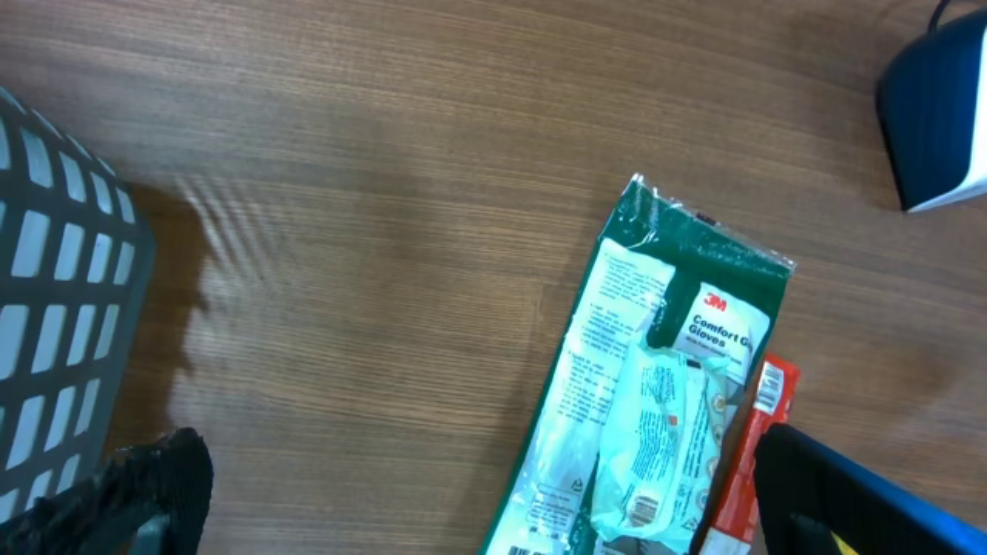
To bring the tool in line with the grey slatted basket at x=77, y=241, nudge it left.
Straight-line range from the fingertips to the package at x=680, y=276: 0.26 metres.
The axial distance from the jaws to the grey slatted basket is 0.12 metres.
